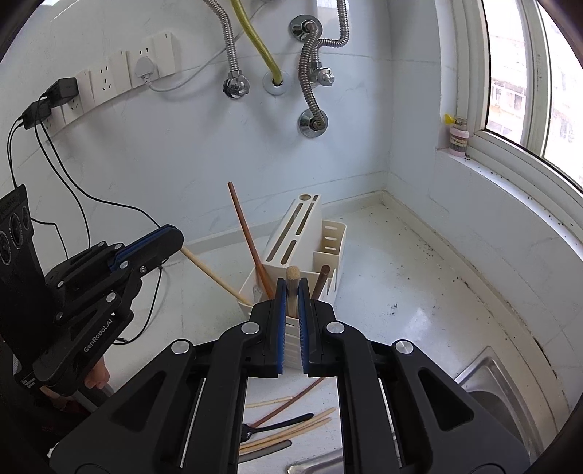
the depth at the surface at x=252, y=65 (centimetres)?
approx. 31.9 cm
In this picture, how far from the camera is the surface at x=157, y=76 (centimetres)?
approx. 26.6 cm
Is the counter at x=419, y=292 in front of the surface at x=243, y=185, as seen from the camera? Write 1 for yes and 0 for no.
1
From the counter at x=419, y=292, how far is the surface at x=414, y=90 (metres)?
approx. 0.420 m
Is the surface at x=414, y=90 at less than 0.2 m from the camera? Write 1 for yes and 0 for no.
0
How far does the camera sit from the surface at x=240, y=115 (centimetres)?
approx. 37.1 cm
